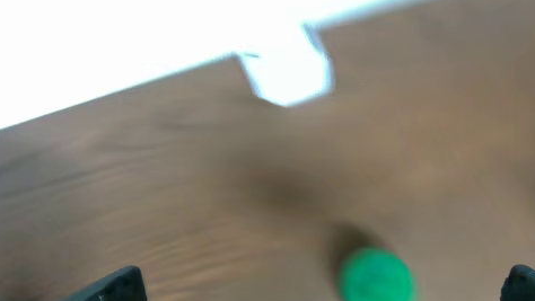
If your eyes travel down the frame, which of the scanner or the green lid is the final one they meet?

the green lid

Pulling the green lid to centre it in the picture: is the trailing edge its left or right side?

right

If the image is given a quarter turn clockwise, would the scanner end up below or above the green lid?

above

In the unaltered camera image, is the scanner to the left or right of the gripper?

left

